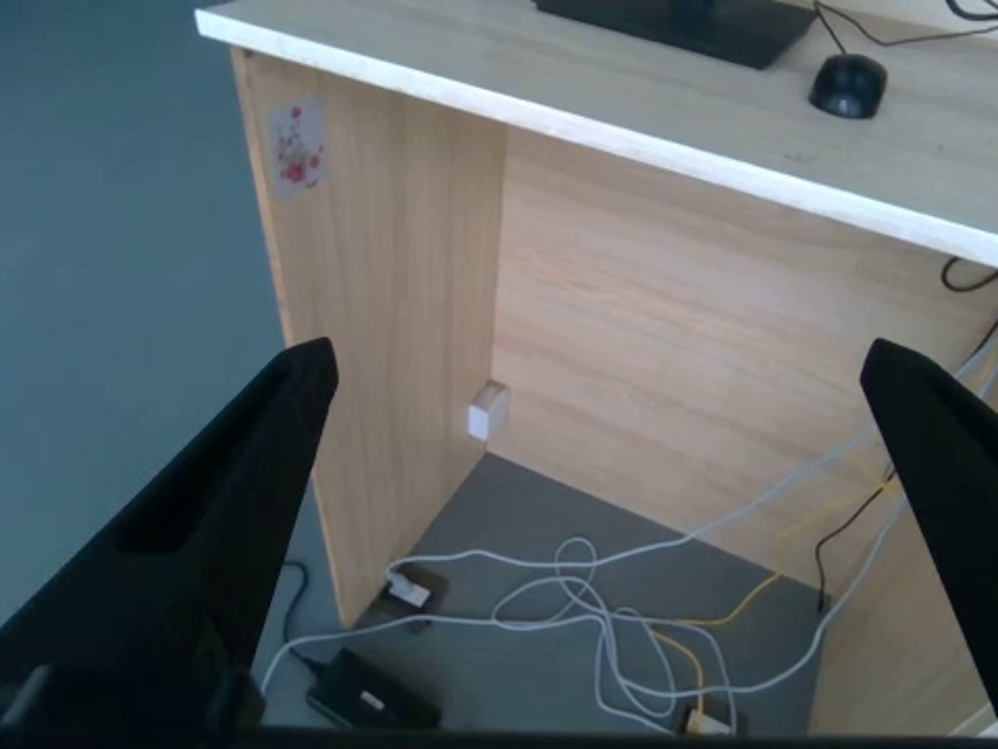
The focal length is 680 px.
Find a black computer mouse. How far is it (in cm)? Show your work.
Pixel: (853, 75)
Opposite edges: (817, 74), (879, 97)
Size in pixels = √((879 − 817)² + (97 − 74)²) = 66 px
Real size ≈ 4.7 cm
Distance from the camera = focal length × real size / size in pixels = 680 × 4.7 / 66 = 48.4 cm
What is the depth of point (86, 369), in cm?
164.2
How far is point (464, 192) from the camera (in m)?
0.931
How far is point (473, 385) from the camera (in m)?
1.276
